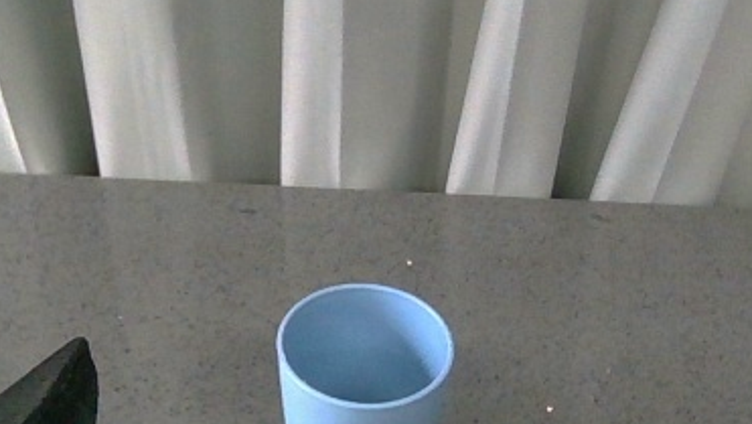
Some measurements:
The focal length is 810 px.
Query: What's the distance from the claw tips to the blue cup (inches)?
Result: 12.3
